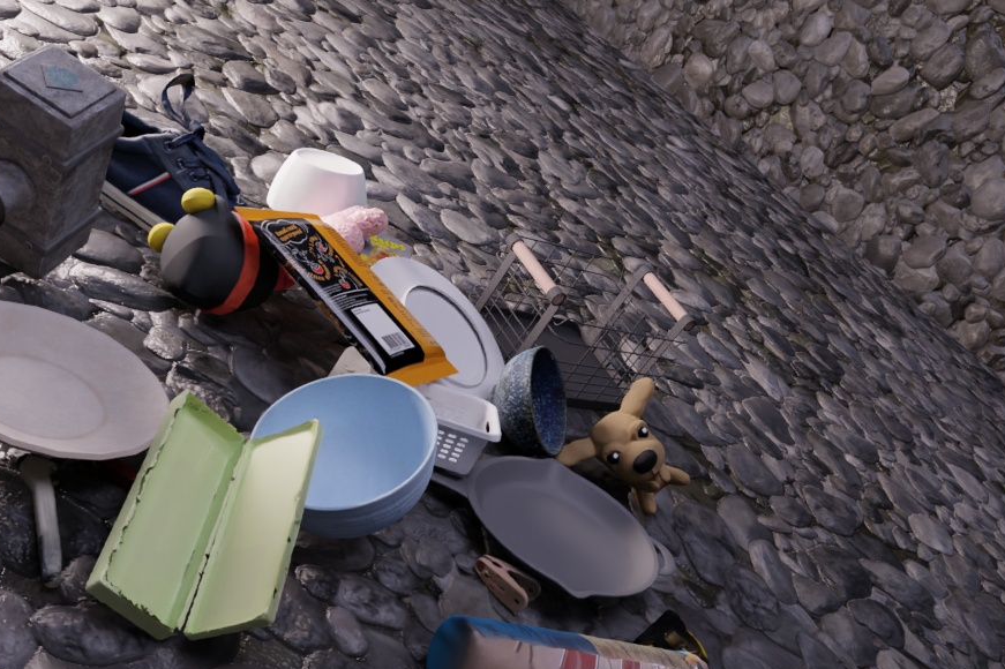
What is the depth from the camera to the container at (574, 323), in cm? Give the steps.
Edges: (501, 246), (656, 363)
Real size parallel to the image plane ≈ 23.0 cm
Apparent size = √((656 - 501)² + (363 - 246)²) = 194 px
Focal length ≈ 1060 px
Depth = focal length · real size / apparent size = 1060 · 23.0 / 194 = 125.7 cm
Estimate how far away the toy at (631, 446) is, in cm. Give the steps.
Edges: (560, 462), (651, 377)
Real size parallel to the image plane ≈ 13.1 cm
Apparent size = √((651 - 560)² + (462 - 377)²) = 125 px
Depth = focal length · real size / apparent size = 1060 · 13.1 / 125 = 111.1 cm
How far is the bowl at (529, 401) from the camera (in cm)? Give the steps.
Edges: (537, 345), (537, 456)
Real size parallel to the image plane ≈ 11.4 cm
Apparent size = 456 - 345 = 111 px
Depth = focal length · real size / apparent size = 1060 · 11.4 / 111 = 108.9 cm
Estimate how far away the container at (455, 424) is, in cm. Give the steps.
Edges: (458, 388), (458, 476)
Real size parallel to the image plane ≈ 8.0 cm
Apparent size = 476 - 388 = 88 px
Depth = focal length · real size / apparent size = 1060 · 8.0 / 88 = 96.4 cm
